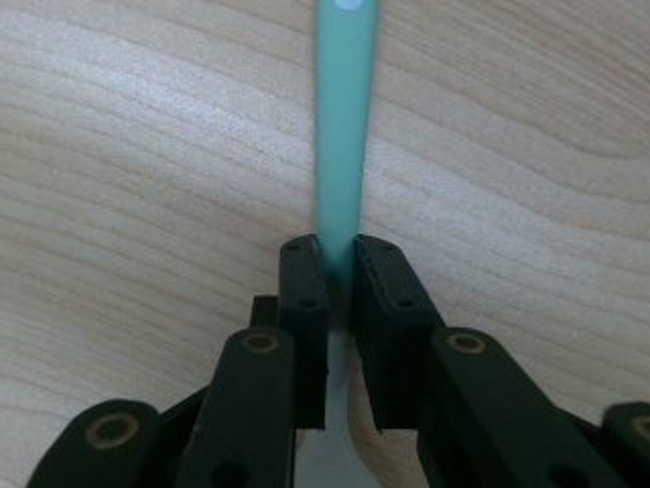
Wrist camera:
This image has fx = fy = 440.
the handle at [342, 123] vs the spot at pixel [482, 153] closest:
the handle at [342, 123]
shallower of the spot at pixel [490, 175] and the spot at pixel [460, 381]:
the spot at pixel [460, 381]
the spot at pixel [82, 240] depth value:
10.7 cm
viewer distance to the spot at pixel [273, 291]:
11.2 cm
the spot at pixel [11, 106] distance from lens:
10.4 cm
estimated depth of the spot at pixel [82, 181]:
10.7 cm
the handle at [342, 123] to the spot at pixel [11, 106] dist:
8.4 cm
